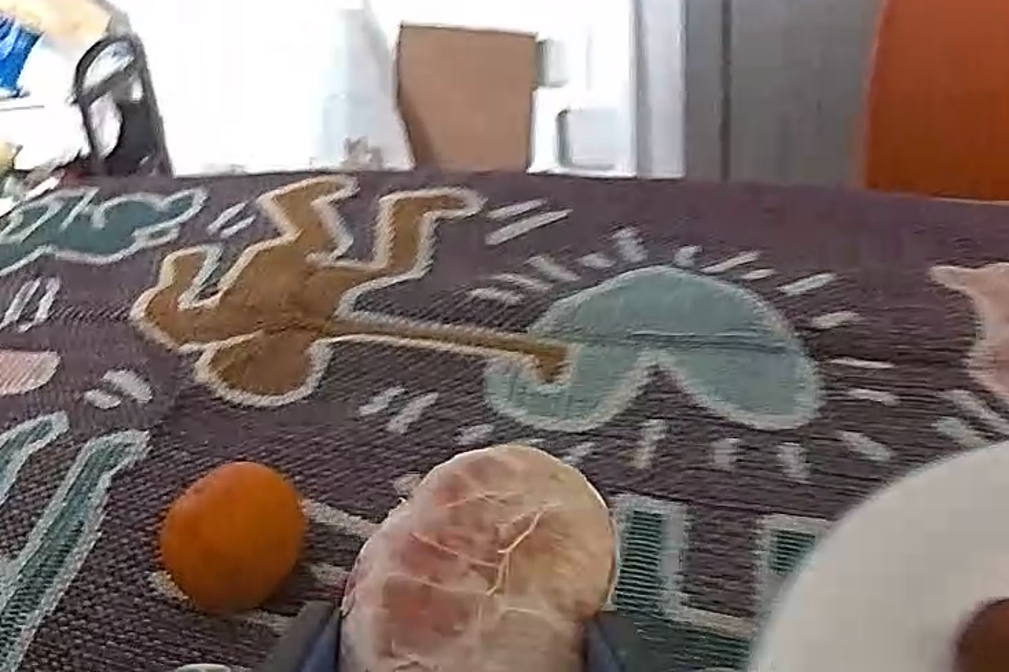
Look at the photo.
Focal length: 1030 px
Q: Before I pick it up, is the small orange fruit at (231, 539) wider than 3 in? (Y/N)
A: N.
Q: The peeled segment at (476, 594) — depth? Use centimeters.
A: 11.8 cm.
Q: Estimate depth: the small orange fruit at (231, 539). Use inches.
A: That's 10.6 in.
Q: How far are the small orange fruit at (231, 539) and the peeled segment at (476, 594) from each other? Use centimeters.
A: Close to 16.4 cm.
